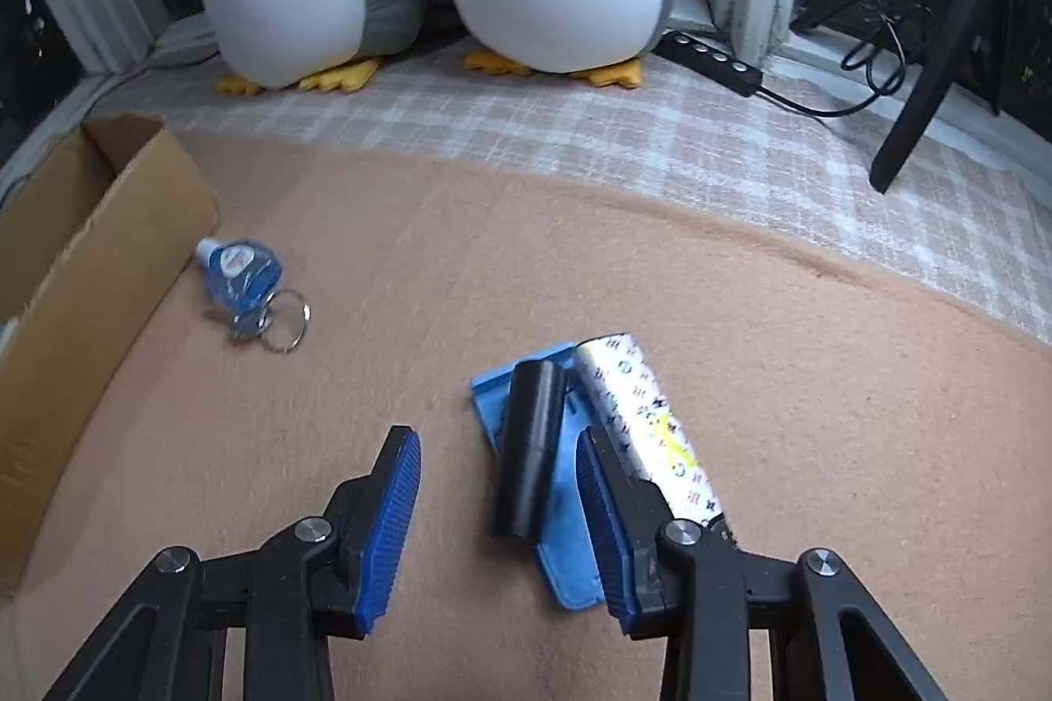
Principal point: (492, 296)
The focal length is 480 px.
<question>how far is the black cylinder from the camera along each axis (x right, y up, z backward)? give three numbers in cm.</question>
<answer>(1.2, -1.9, -13.2)</answer>
